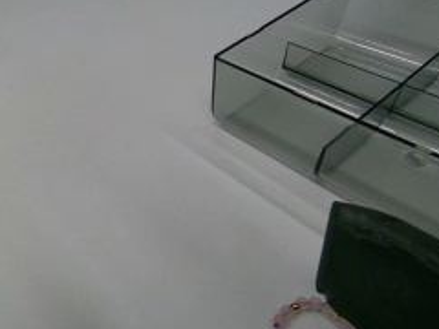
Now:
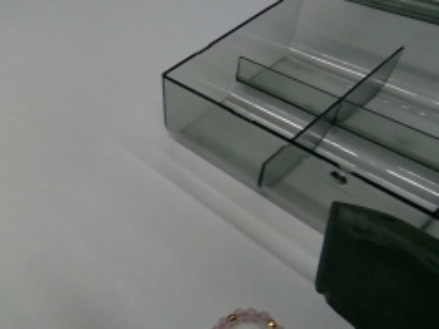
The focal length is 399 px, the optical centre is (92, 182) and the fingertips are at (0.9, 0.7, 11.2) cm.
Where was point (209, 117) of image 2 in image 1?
[262, 101]
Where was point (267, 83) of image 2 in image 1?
[317, 69]
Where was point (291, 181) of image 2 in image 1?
[348, 169]
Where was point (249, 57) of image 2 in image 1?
[297, 43]
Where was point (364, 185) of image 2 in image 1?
out of view
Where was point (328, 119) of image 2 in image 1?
[385, 106]
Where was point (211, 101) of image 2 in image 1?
[269, 82]
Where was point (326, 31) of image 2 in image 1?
[376, 20]
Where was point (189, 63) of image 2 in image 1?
[240, 45]
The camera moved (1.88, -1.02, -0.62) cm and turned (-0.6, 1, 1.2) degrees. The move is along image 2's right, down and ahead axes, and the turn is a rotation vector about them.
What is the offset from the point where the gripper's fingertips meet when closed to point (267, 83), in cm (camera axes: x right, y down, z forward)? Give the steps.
Same point in image 1: (317, 69)
Lens distortion: small
With the camera's turn undone = (317, 69) rotated by (0.6, -1, -1.2) degrees = (306, 61)
Disparity in x = 306 - 267 = 39 px
Pixels from centre = 306 - 92 = 214 px
Depth = (focal length * move right - pixels from centre * move ahead) / disparity = (399 * 1.88 - 214 * (-0.62)) / 39 = (750.12 - (-132.68)) / 39 = 882.8 / 39 = 22.6 cm
Right of the camera = (x - centre x) * depth / focal length = (267 - 92) * 22.6 / 399 = 9.9 cm
Down from the camera = (y - centre y) * depth / focal length = (83 - 182) * 22.6 / 399 = -5.6 cm
From the fingertips = (right, down, depth) - fingertips = (9.9, -5.6, 22.6) - (0.9, 0.7, 11.2) = (9.0, -6.3, 11.4) cm
If I closed now, would that point be between the fingertips? no
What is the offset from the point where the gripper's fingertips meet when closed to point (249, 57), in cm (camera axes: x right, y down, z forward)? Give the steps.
Same point in image 1: (297, 43)
Lens distortion: small
With the camera's turn undone = (297, 43) rotated by (0.6, -1, -1.2) degrees = (286, 35)
Disparity in x = 286 - 249 = 37 px
Pixels from centre = 286 - 92 = 194 px
Depth = (focal length * move right - pixels from centre * move ahead) / disparity = (399 * 1.88 - 194 * (-0.62)) / 37 = (750.12 - (-120.28)) / 37 = 870.4 / 37 = 23.5 cm
Right of the camera = (x - centre x) * depth / focal length = (249 - 92) * 23.5 / 399 = 9.2 cm
Down from the camera = (y - centre y) * depth / focal length = (57 - 182) * 23.5 / 399 = -7.4 cm
From the fingertips = (right, down, depth) - fingertips = (9.2, -7.4, 23.5) - (0.9, 0.7, 11.2) = (8.3, -8.1, 12.3) cm
If I closed now, would that point be between the fingertips? no
